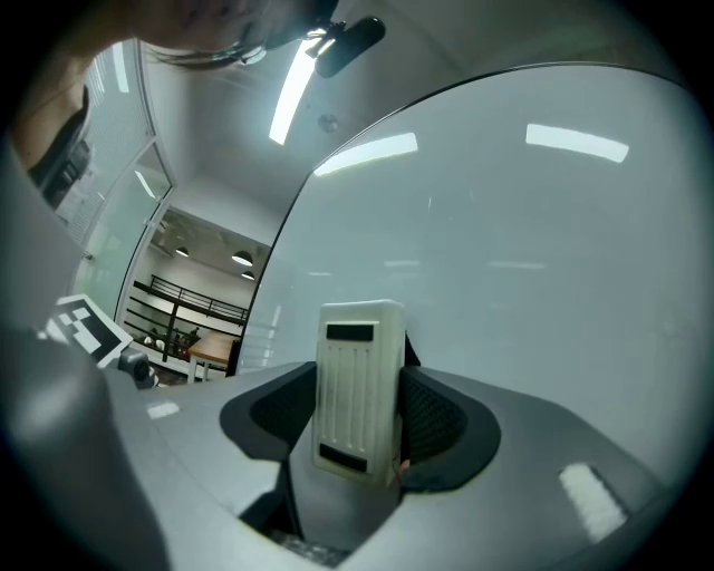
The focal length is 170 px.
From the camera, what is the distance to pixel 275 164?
182.9cm

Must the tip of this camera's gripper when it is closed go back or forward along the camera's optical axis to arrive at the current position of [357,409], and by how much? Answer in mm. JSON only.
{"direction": "back", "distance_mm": 29}

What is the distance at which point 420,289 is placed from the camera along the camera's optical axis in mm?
136

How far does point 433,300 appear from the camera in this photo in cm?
12.5

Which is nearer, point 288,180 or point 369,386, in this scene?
point 369,386

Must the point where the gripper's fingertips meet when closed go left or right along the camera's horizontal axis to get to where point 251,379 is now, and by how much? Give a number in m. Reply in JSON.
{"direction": "left", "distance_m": 0.042}

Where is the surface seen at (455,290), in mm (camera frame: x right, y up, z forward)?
(74, -6, 116)

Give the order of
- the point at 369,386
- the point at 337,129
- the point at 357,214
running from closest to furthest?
the point at 369,386
the point at 357,214
the point at 337,129

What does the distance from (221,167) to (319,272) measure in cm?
300.1

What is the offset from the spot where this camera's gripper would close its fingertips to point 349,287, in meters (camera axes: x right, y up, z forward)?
(-0.002, 0.047, 0.087)

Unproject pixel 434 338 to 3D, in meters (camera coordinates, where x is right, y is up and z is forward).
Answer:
(0.057, -0.041, 0.115)

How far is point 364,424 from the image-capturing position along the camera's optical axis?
7.4 cm

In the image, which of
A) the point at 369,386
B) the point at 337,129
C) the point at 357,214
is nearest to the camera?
the point at 369,386

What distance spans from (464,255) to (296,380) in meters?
0.14

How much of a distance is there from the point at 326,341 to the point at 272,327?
24.4cm

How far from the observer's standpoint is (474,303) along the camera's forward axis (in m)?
0.10

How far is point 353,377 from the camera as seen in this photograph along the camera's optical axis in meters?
0.08

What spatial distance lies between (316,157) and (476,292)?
7.707 feet

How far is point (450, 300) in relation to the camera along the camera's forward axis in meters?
0.12

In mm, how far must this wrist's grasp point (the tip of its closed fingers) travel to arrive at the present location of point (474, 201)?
171

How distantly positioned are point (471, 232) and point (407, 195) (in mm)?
94

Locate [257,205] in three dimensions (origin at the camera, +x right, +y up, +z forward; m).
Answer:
(-1.652, 1.259, 2.381)

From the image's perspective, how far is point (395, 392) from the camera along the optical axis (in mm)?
78

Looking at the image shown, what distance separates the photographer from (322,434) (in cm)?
8.2

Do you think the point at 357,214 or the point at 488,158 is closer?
the point at 488,158

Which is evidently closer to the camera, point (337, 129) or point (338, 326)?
point (338, 326)

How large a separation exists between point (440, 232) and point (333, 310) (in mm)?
117
